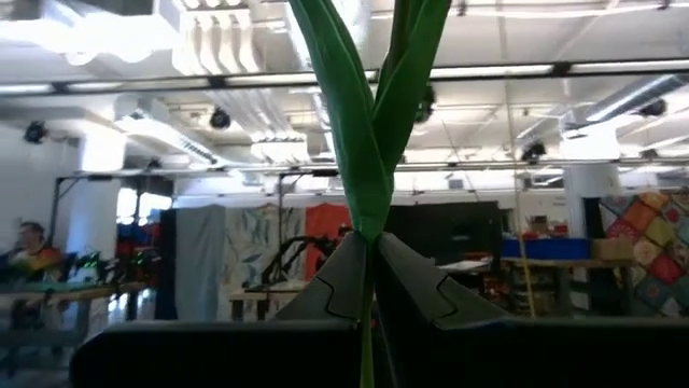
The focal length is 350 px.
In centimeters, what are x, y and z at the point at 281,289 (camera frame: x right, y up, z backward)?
(-46.4, -74.9, -266.1)

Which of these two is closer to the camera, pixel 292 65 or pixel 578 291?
pixel 292 65

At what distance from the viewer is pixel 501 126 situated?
502.2 centimetres

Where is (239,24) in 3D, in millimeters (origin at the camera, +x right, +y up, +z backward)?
(-821, 1323, -2779)

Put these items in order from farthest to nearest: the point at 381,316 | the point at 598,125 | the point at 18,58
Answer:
the point at 598,125, the point at 18,58, the point at 381,316

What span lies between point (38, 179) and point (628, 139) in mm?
7122

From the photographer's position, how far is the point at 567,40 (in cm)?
327.4

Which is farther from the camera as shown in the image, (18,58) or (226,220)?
(226,220)

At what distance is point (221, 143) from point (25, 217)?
236.0cm

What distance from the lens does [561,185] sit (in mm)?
4901

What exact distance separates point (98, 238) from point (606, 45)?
5511 mm

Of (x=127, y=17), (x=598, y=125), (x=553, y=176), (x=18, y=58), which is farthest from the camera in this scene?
(x=553, y=176)

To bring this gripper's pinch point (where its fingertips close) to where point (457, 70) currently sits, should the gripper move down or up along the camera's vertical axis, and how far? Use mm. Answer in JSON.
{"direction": "up", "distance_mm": 833}

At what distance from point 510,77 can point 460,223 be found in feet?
3.826

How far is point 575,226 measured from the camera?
14.771 feet

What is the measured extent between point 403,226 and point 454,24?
1.857 metres

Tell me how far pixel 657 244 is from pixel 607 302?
50.55 inches

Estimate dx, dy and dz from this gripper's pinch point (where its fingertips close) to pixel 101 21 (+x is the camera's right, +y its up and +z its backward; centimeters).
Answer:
(-160.9, 114.2, -219.3)

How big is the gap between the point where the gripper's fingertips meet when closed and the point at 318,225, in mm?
4969

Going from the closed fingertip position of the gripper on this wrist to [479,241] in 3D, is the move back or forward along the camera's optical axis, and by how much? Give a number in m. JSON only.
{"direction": "forward", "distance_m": 2.657}

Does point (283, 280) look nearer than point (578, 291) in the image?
Yes

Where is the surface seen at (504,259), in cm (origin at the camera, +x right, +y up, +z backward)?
(127.1, -53.9, -274.4)

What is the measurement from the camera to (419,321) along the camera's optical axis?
65 millimetres

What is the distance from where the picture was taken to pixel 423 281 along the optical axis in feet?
0.236

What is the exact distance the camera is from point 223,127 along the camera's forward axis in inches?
178.11

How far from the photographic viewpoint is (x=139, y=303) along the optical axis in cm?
319.7

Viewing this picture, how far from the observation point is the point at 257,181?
5.014 m
